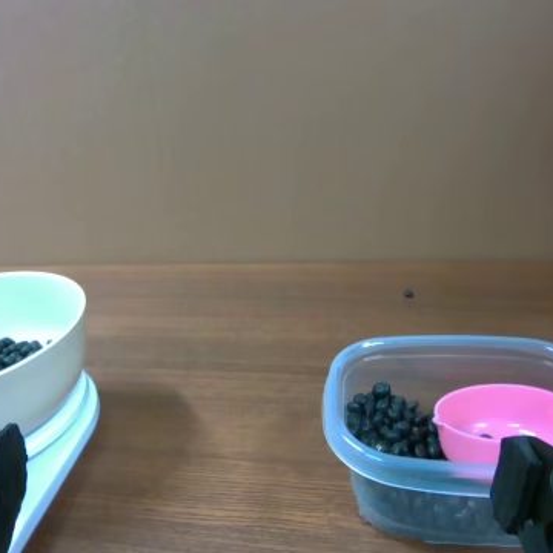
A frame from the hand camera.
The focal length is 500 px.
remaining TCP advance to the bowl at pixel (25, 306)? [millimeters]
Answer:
283 mm in the pointing direction.
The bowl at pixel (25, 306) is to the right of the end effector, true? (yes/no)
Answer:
No
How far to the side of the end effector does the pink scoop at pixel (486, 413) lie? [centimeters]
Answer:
13.3 cm to the right or so.
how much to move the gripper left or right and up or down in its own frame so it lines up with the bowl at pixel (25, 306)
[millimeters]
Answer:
The gripper should go 199 mm to the left and 119 mm down.
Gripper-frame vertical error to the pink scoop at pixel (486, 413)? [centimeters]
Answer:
Move 13.4 cm down.
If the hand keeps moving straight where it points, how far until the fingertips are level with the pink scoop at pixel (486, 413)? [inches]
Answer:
Around 6.8 in to go.
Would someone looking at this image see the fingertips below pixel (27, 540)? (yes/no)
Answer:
No.
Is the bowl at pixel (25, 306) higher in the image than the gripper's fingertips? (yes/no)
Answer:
Yes.
